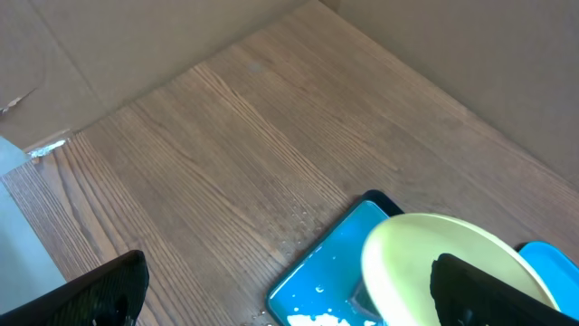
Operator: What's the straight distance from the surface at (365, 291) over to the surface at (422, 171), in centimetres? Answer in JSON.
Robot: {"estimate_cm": 26.1}
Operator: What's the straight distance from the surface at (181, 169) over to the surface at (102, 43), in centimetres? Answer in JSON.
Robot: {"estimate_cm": 24.0}
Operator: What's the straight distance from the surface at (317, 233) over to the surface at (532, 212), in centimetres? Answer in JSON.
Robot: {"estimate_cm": 42.6}
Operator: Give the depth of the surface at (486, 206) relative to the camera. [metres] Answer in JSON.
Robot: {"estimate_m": 0.558}
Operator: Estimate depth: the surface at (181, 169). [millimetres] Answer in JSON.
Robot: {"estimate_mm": 534}
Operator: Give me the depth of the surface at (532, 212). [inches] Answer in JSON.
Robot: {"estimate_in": 22.1}
